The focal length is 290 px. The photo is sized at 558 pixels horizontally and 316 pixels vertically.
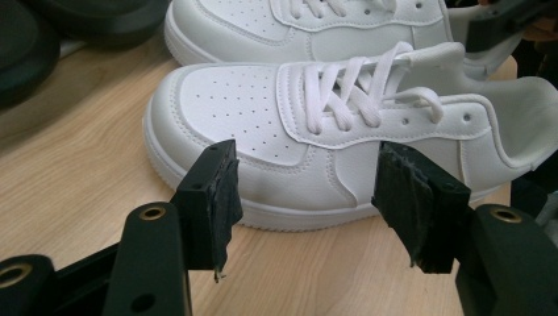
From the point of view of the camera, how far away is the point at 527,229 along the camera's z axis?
63mm

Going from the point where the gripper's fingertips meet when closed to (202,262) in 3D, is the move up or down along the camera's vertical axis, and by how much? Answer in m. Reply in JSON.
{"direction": "down", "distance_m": 0.021}

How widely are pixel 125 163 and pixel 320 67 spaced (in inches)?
5.40

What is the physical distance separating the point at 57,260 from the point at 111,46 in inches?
6.45

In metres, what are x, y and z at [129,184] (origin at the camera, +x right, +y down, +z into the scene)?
(-0.092, 0.017, 0.177)

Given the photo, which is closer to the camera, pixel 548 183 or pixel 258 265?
pixel 258 265

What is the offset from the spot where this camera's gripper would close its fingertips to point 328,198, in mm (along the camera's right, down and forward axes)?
(19, 17, 53)

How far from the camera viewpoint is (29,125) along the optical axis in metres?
0.178

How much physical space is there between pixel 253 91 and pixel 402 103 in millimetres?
83

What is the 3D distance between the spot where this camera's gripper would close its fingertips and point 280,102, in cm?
6.1

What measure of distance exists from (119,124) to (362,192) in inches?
6.60

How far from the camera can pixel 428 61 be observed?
0.562 ft

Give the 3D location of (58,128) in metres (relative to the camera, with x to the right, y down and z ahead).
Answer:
(-0.141, -0.019, 0.182)

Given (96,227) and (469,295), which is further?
(96,227)

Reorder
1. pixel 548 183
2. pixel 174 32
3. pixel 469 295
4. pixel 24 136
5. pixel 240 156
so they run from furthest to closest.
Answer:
pixel 548 183 → pixel 174 32 → pixel 24 136 → pixel 240 156 → pixel 469 295

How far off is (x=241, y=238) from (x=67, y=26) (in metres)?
0.183

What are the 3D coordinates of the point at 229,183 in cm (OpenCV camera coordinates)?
(-1.5, 0.8, 9.2)

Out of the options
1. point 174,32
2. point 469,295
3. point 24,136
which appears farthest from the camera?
point 174,32

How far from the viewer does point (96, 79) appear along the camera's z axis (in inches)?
8.18

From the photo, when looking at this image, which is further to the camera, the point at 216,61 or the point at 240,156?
the point at 216,61

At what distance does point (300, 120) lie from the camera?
0.514ft

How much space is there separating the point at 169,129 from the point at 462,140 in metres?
0.160

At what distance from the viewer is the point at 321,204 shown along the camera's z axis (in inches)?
6.60

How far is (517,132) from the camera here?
0.648ft

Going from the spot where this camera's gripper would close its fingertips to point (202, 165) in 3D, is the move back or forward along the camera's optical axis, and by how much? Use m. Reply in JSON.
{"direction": "back", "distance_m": 0.027}

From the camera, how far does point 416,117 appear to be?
0.507ft

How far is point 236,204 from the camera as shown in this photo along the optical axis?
9.8 centimetres
